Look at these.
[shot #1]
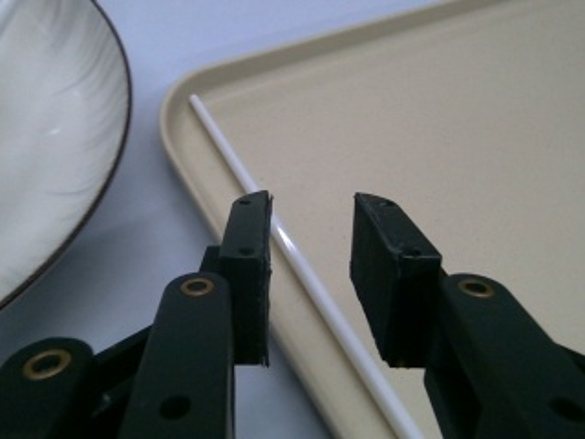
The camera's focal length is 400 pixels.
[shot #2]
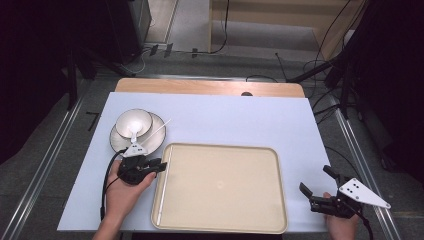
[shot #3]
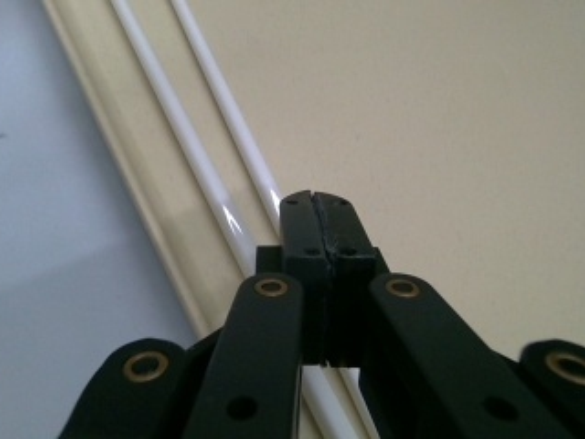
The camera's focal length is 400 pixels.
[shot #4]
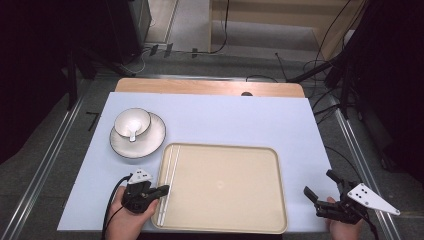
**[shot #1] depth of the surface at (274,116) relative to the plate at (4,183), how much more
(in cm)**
4.2

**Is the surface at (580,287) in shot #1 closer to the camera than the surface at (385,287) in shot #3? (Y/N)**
N.

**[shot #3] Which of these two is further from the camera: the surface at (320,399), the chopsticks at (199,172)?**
chopsticks at (199,172)

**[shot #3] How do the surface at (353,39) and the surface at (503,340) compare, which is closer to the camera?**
surface at (503,340)

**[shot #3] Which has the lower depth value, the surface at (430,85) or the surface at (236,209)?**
surface at (236,209)

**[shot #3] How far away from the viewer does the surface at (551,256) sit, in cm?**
16.5

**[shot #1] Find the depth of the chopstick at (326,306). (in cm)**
14.2

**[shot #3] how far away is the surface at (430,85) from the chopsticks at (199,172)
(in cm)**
11.4

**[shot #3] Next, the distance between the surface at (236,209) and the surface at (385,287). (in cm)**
6.2

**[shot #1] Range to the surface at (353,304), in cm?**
14.7

